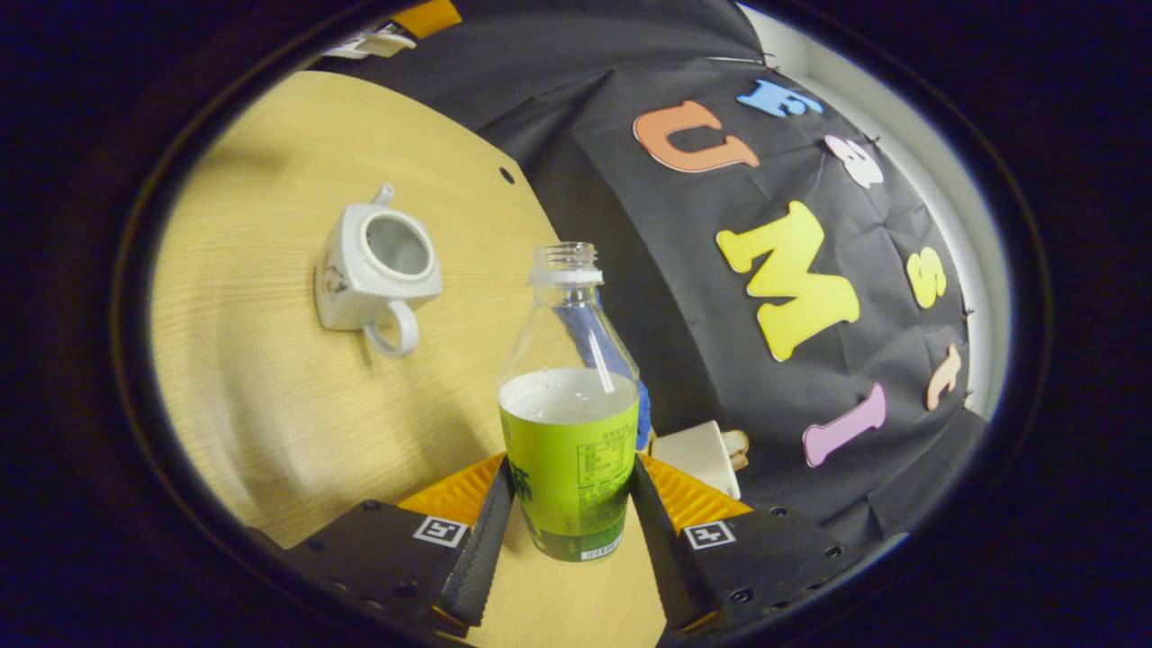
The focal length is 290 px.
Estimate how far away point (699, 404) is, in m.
0.630
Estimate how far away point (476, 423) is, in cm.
22.3
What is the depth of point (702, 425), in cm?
54.4
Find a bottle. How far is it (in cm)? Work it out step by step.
Pixel: (570, 376)
Edges: (499, 401), (638, 401)
Apparent size = 638 - 499 = 139 px
Physical size: about 5.4 cm
Distance = focal length * physical size / apparent size = 290 * 5.4 / 139 = 11.3 cm
